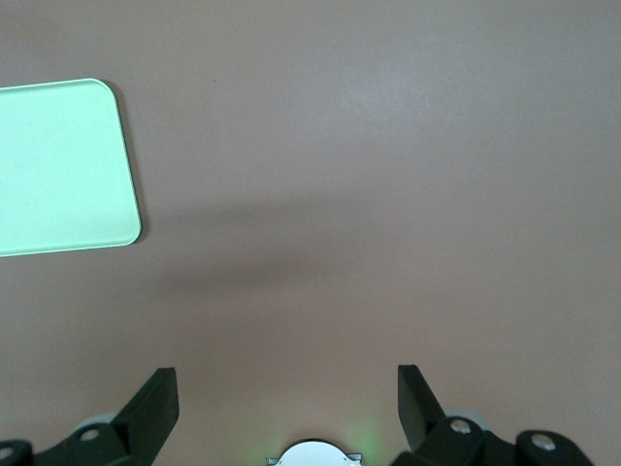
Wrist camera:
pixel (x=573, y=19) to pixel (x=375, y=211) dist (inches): 15.3
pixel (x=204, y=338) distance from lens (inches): 26.7
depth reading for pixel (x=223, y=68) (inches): 22.3
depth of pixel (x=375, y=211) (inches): 24.0
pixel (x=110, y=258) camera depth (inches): 25.6
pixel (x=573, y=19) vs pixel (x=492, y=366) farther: pixel (x=492, y=366)
